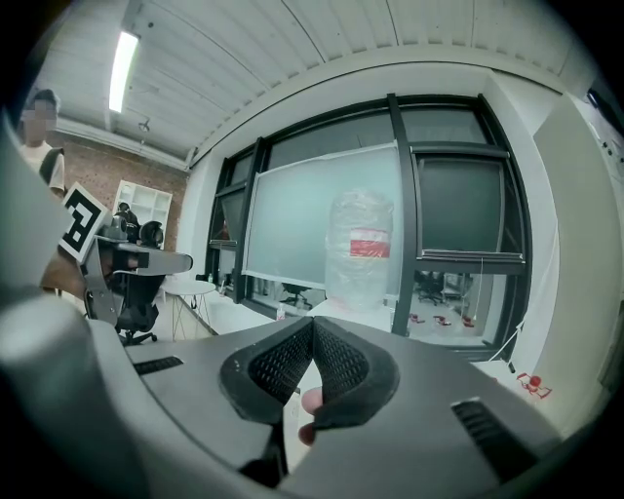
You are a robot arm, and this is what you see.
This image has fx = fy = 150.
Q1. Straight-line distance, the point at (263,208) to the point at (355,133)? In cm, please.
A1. 128.1 cm

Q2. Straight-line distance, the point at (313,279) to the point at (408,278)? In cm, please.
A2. 75.0 cm

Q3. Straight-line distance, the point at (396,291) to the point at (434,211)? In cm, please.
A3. 61.4 cm

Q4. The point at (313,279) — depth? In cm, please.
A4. 127.3 cm

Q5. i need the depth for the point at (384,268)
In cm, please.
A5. 50.2 cm

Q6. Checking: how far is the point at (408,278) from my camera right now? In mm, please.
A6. 838 mm

